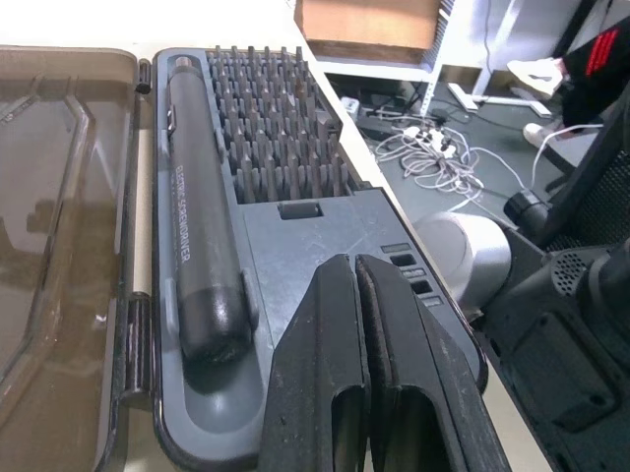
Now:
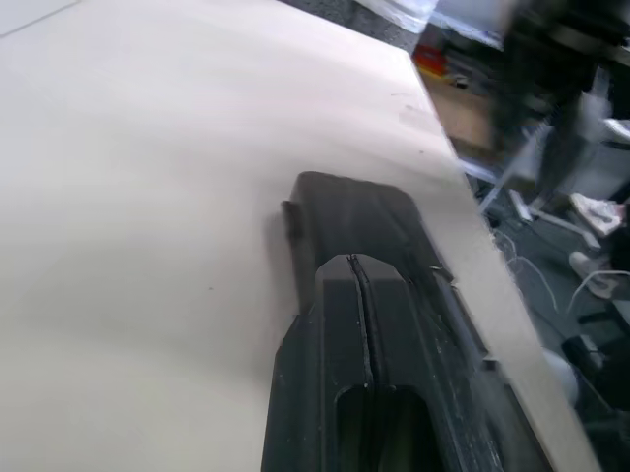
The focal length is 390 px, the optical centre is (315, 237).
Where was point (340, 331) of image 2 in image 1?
on the gripper
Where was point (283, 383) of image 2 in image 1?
on the gripper
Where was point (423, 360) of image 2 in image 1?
on the gripper
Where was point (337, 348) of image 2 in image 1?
on the gripper
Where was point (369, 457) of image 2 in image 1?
on the gripper
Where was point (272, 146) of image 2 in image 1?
out of view
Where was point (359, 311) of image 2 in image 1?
on the gripper
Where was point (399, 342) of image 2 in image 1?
on the gripper
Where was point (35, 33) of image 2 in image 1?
out of view
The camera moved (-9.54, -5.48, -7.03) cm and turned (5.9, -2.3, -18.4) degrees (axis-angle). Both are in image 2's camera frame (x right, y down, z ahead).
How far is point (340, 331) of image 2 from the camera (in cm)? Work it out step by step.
Same point in image 1: it moves with the camera, so can't triangulate
Estimated depth ~ 6.4 cm
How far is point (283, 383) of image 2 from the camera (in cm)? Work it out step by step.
Same point in image 1: it moves with the camera, so can't triangulate
Estimated depth ~ 6.1 cm
